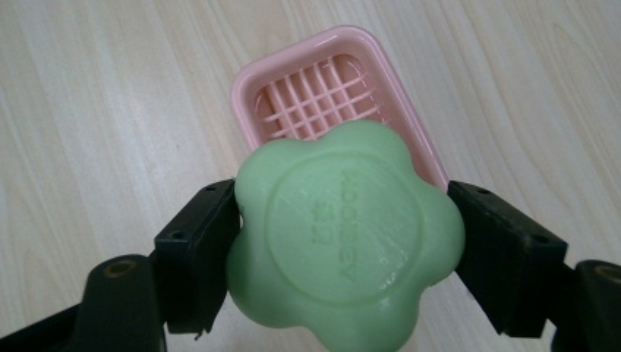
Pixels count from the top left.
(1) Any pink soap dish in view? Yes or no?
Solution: Yes.
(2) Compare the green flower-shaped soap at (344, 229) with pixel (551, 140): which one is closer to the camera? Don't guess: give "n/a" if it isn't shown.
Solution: The green flower-shaped soap at (344, 229).
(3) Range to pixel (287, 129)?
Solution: 17.6 centimetres.
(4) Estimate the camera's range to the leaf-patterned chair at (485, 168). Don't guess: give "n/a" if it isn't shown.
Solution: n/a
